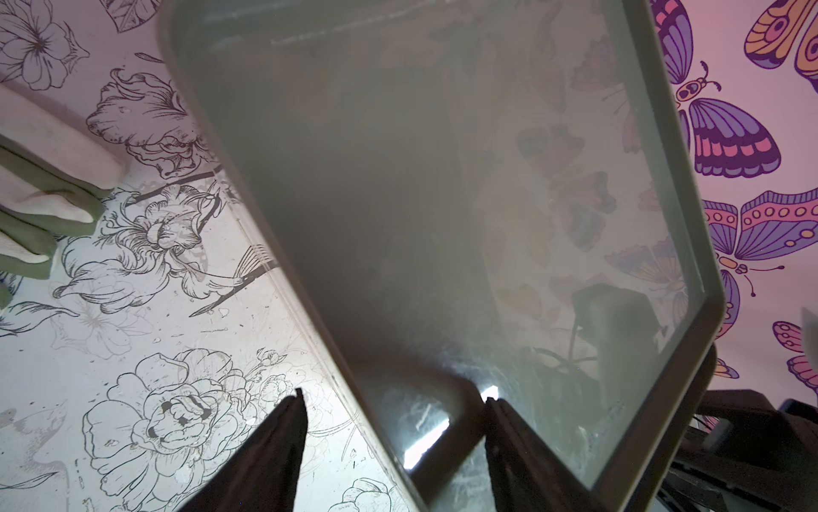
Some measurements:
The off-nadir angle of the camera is 28°.
